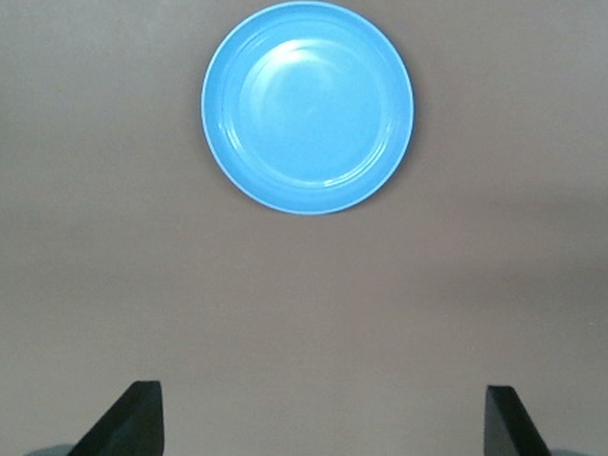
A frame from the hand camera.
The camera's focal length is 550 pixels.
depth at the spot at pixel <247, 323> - 61 cm
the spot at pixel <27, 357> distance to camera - 65 cm
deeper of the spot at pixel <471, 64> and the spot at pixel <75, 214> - the spot at pixel <75, 214>
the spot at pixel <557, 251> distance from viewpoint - 55 cm
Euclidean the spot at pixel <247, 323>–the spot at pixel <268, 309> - 3 cm
